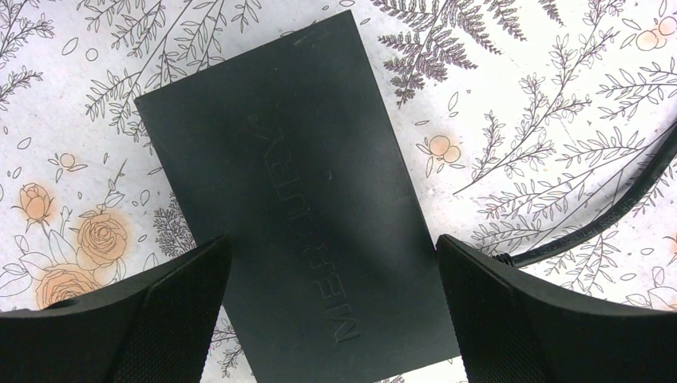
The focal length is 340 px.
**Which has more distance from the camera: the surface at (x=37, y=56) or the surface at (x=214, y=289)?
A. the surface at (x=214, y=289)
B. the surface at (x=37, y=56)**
B

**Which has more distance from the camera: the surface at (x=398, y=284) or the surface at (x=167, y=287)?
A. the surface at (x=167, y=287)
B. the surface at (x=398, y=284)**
B

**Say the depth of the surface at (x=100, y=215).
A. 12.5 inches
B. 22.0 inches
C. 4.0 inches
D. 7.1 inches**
D

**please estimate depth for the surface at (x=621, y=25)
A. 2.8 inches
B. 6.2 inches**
B

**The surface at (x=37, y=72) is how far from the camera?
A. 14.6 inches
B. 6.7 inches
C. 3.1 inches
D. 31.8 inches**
B

